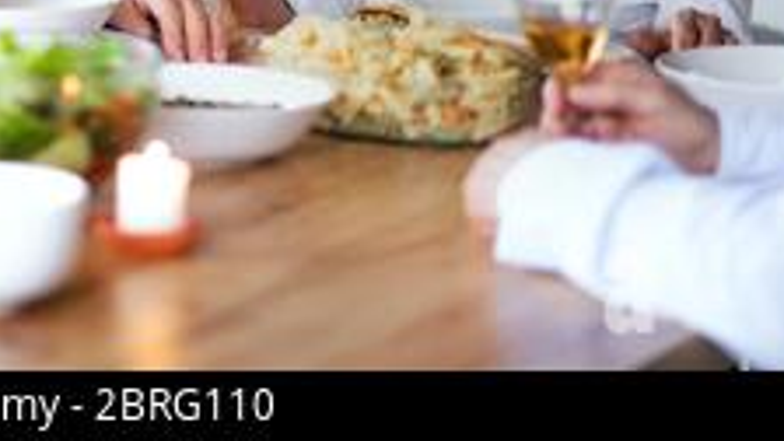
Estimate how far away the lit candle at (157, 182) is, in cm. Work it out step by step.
Edge pixels: (153, 140), (153, 236)
Physical size ≈ 6.8 cm
Size in the image = 236 - 140 = 96 px
Focal length ≈ 2750 px
Distance = focal length * physical size / size in the image = 2750 * 6.8 / 96 = 194.8 cm
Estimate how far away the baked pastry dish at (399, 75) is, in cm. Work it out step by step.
Edge pixels: (256, 52), (540, 93)
Physical size ≈ 24.1 cm
Size in the image = sqrt((540 - 256)^2 + (93 - 52)^2) = 287 px
Distance = focal length * physical size / size in the image = 2750 * 24.1 / 287 = 230.9 cm
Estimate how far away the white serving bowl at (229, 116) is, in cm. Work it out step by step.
Edge pixels: (153, 115), (319, 118)
Physical size ≈ 13.3 cm
Size in the image = sqrt((319 - 153)^2 + (118 - 115)^2) = 166 px
Distance = focal length * physical size / size in the image = 2750 * 13.3 / 166 = 220.3 cm
